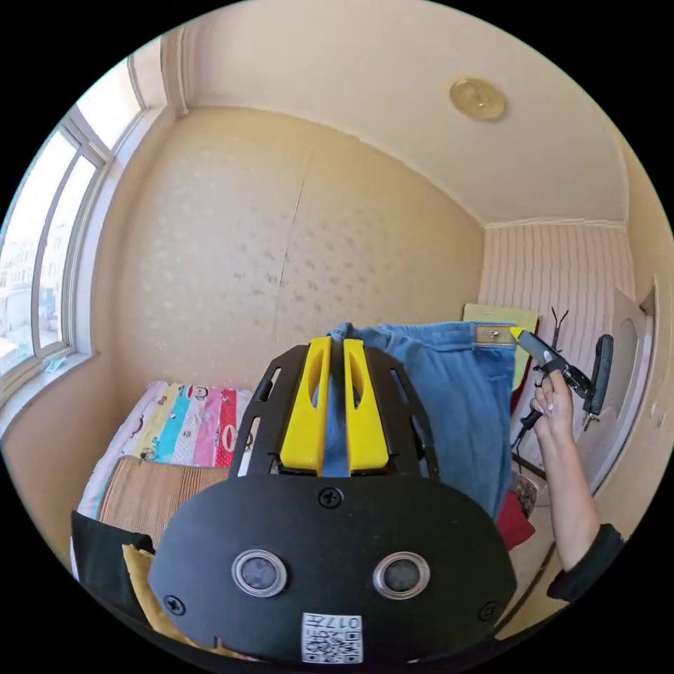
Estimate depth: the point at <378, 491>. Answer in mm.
48
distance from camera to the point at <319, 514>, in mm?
42
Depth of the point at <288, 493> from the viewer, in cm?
4.6
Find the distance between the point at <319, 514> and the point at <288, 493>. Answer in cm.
1.1
